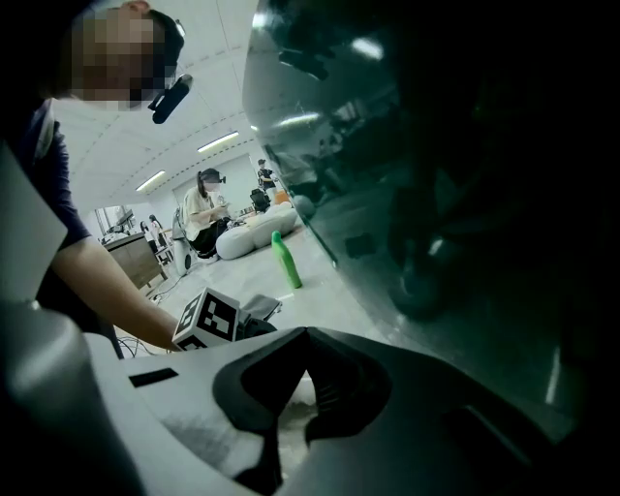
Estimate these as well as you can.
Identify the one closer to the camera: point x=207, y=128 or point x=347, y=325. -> Point x=347, y=325.
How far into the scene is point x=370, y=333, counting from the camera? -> Approximately 28.8 cm.
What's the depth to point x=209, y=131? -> Approximately 253.9 cm.
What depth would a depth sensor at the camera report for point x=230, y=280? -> Approximately 82.1 cm.
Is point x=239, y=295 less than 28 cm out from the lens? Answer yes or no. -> No.
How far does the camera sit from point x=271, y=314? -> Approximately 44.8 cm.
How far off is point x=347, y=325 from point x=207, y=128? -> Approximately 445.6 cm.
